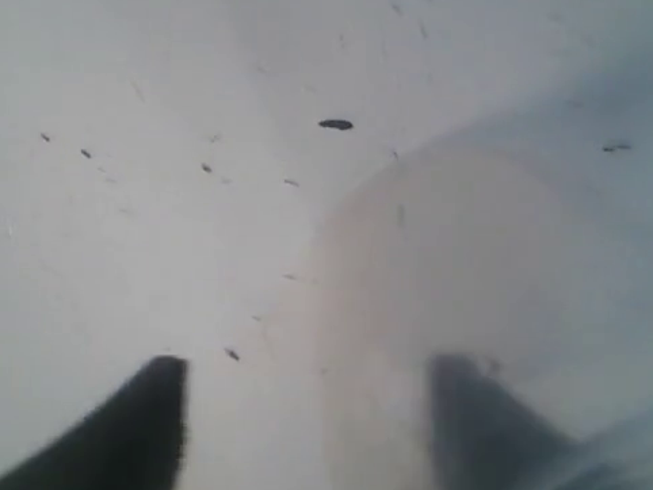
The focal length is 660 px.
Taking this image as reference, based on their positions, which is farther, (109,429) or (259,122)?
(259,122)

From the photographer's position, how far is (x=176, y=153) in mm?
188

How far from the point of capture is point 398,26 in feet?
0.579

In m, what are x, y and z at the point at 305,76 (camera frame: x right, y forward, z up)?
(-0.006, 0.181, 0.046)

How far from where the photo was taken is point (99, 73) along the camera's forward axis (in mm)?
178

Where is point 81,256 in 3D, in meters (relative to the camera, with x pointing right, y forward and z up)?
(-0.069, 0.188, -0.003)

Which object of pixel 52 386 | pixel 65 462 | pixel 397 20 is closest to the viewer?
pixel 65 462

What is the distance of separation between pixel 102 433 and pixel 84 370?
0.398ft

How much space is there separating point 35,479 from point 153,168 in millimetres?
124

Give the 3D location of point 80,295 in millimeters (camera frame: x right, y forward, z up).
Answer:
(-71, 192, -15)

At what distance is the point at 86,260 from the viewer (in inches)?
7.40

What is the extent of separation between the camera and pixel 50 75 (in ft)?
0.579

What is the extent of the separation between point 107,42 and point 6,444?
129 millimetres

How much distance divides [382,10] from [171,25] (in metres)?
0.056

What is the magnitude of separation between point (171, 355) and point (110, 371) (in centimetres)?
2.0

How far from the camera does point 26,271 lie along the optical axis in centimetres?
18.9

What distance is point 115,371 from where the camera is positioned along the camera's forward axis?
19.9 cm

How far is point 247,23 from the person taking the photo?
0.574 ft

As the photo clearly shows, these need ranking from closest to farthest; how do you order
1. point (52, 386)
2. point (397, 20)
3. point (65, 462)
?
point (65, 462) → point (397, 20) → point (52, 386)

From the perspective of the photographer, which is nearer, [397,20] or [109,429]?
[109,429]

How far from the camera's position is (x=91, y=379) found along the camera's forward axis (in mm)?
201

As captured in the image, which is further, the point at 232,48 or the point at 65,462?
the point at 232,48

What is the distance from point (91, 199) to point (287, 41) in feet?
0.232
